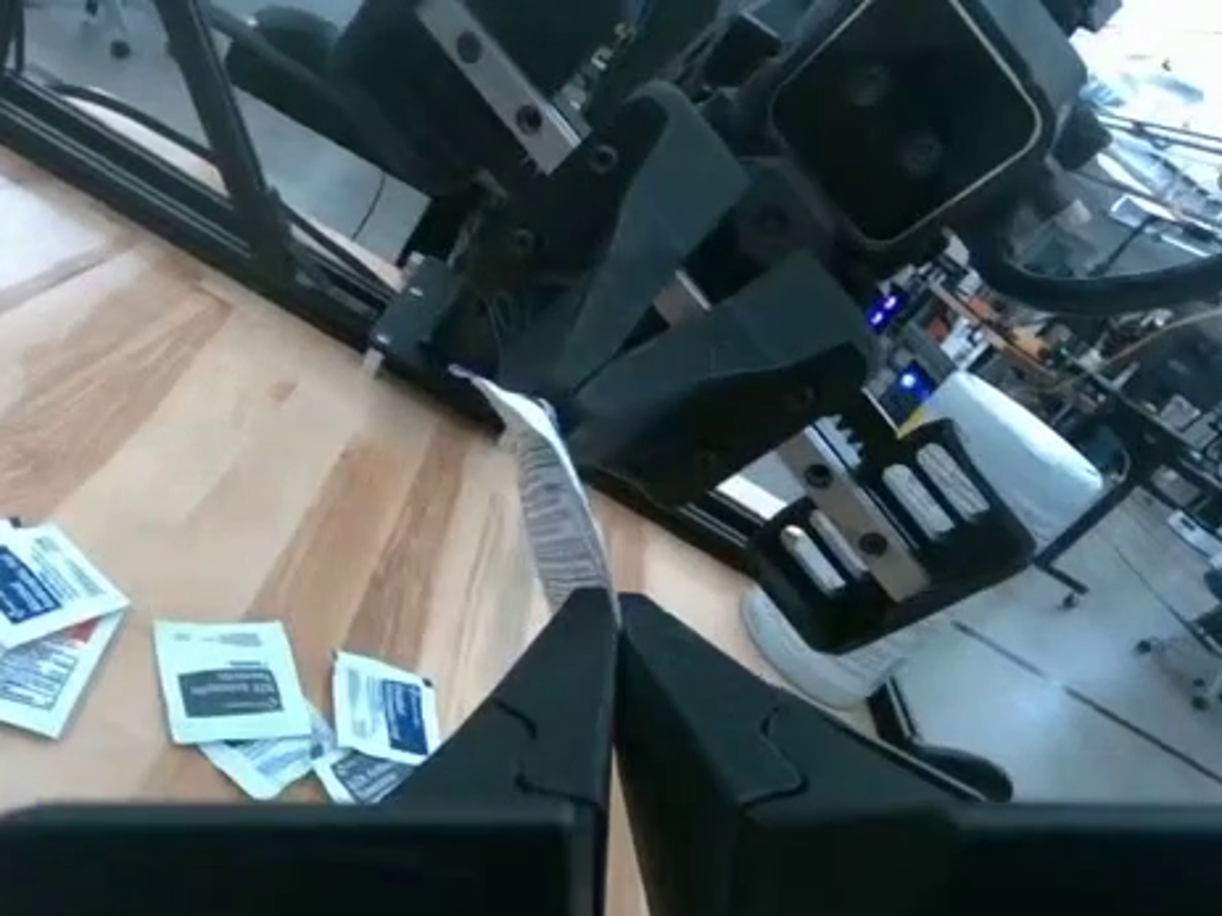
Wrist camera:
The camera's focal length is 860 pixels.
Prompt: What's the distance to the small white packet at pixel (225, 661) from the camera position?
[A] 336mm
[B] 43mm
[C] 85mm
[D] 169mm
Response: A

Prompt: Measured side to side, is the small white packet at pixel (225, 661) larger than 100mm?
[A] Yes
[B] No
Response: B

